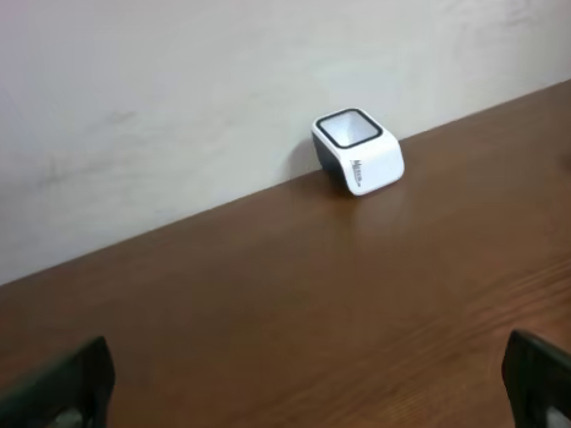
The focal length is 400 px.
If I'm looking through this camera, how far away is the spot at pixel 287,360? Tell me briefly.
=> Approximately 330 mm.
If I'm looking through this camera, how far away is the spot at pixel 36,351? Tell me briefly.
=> Approximately 438 mm.
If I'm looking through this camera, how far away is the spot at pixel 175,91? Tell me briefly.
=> Approximately 566 mm.
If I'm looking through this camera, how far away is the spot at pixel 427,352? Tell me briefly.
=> Approximately 297 mm.
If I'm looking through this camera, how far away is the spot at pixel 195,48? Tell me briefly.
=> Approximately 551 mm.
